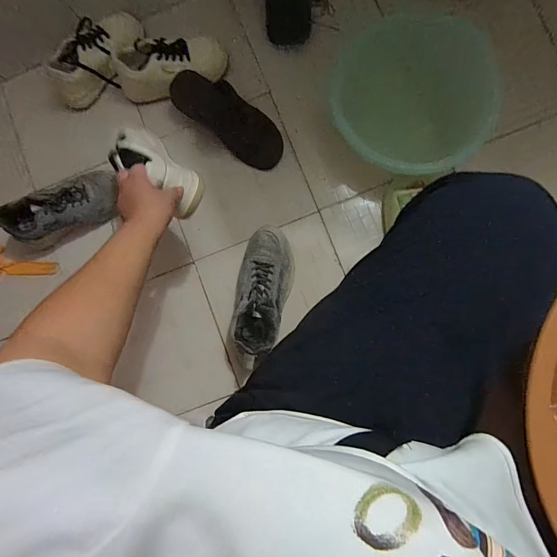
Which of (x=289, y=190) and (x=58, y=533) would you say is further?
(x=289, y=190)

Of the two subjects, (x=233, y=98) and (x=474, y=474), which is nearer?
(x=474, y=474)

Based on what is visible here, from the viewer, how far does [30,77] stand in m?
0.80

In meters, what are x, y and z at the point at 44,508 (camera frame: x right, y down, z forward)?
(-0.109, 0.107, 0.158)

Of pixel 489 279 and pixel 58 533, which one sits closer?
pixel 58 533

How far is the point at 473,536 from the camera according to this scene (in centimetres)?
18.8

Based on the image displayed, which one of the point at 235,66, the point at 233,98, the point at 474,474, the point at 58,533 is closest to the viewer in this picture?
the point at 58,533

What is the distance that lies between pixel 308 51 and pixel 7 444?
0.90 m

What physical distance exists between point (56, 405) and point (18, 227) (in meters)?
0.72

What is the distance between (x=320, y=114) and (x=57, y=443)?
793 millimetres

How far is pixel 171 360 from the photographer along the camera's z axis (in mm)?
764

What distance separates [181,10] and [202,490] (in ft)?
3.37

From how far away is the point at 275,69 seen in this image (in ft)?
2.62

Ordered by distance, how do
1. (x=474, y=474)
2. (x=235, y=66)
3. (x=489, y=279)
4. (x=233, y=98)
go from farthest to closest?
1. (x=235, y=66)
2. (x=233, y=98)
3. (x=489, y=279)
4. (x=474, y=474)

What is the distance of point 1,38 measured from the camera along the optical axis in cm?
74.2

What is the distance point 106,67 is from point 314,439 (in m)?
0.90

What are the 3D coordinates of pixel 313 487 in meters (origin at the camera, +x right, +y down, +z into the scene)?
(0.019, 0.112, 0.182)

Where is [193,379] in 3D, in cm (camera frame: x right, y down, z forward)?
(-18.8, 22.3, 75.4)

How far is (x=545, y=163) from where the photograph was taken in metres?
0.78

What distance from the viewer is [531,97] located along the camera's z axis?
772mm

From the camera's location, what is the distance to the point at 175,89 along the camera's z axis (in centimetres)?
73.9

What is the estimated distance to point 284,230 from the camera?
0.76 m

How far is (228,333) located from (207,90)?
1.726 ft
